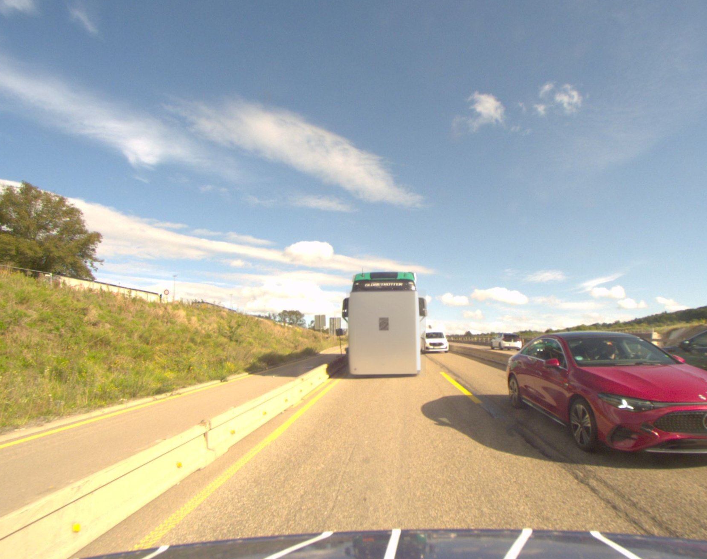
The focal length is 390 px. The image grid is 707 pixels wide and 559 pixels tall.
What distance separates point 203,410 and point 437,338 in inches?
872

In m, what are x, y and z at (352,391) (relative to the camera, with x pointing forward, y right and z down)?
(11.04, 0.04, 3.27)

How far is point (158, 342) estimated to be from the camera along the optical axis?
18.7m

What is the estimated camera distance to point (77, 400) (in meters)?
9.16

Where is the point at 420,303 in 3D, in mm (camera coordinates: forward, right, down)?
(14000, 2550, 895)

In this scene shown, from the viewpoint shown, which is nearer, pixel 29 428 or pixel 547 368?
pixel 547 368

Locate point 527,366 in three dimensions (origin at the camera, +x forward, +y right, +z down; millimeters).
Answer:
(6029, 2945, 1434)

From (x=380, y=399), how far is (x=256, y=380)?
276 inches

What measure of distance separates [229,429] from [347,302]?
837 cm

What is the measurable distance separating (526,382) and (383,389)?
5.48 m

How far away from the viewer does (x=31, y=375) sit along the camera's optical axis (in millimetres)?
11223

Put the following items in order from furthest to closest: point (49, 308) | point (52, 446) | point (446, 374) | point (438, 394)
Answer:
point (49, 308) → point (446, 374) → point (438, 394) → point (52, 446)

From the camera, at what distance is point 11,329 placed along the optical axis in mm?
12720

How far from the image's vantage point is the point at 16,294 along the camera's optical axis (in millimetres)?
15524

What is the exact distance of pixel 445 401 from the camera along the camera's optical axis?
873cm

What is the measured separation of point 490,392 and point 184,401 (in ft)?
26.6

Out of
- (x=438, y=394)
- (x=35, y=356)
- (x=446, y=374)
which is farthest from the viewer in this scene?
(x=446, y=374)

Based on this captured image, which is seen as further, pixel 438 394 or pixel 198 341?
pixel 198 341

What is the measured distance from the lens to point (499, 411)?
731 centimetres

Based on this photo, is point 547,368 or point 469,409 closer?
point 547,368

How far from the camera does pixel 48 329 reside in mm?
14921

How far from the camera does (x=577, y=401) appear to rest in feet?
15.2

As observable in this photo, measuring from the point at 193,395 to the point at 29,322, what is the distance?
730 centimetres
